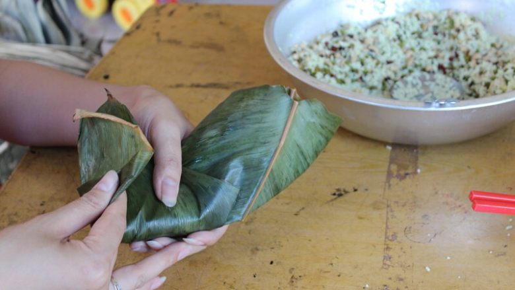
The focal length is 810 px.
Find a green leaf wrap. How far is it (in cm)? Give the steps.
Position in the image: (208, 158)
Edge pixels: (80, 186), (337, 127)
Size in pixels = sqrt((337 - 80)^2 + (186 - 127)^2) = 264 px
Actual size: about 22.3 cm
Distance = focal length * actual size / size in pixels = 810 * 22.3 / 264 = 68.4 cm
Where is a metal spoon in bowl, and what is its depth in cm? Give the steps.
Position in the image: (428, 88)
Edge pixels: (391, 87), (463, 90)
Size in pixels = sqrt((463 - 391)^2 + (90 - 87)^2) = 72 px
Actual size: about 7.4 cm
Distance = focal length * actual size / size in pixels = 810 * 7.4 / 72 = 83.2 cm
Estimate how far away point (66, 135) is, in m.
0.808
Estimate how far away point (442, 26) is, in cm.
90.6
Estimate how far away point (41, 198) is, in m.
0.775
